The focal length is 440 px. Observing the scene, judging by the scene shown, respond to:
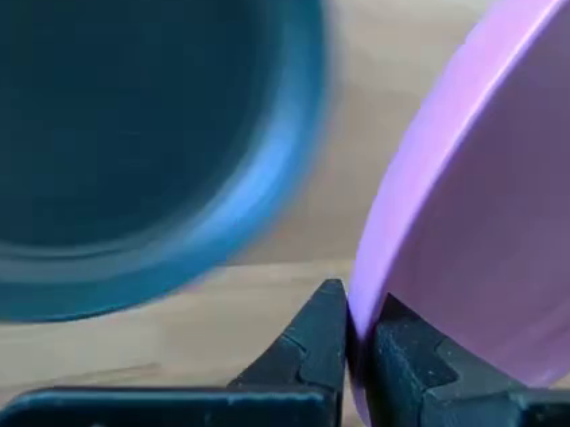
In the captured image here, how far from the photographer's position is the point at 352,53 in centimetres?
39.1

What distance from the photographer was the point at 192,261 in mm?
207

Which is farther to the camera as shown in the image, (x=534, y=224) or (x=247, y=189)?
(x=247, y=189)

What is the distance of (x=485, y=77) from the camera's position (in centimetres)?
6.6

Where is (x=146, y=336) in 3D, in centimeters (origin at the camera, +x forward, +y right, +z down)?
(34.0, -10.6, 9.4)

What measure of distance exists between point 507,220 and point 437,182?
64 mm

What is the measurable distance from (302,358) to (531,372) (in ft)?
0.49

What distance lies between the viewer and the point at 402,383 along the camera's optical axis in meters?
0.07

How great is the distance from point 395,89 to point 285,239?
17.8cm

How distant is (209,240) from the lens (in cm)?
21.0

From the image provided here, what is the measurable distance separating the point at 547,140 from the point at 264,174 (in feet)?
0.43

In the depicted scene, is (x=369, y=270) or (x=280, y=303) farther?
(x=280, y=303)

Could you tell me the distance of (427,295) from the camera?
0.12m

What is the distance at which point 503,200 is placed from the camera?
0.379ft

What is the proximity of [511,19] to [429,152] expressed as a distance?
0.079 ft

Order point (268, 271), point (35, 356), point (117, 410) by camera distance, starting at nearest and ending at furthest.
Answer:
point (117, 410)
point (35, 356)
point (268, 271)

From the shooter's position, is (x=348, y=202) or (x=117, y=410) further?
(x=348, y=202)

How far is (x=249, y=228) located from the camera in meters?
0.21

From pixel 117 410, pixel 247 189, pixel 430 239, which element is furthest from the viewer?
pixel 247 189

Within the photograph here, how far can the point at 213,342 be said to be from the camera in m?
0.36

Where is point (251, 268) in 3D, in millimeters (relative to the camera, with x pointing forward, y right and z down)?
(369, -28, 47)

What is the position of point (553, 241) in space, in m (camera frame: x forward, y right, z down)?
(0.138, 0.089, 0.009)

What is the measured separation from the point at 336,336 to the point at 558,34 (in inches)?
3.11
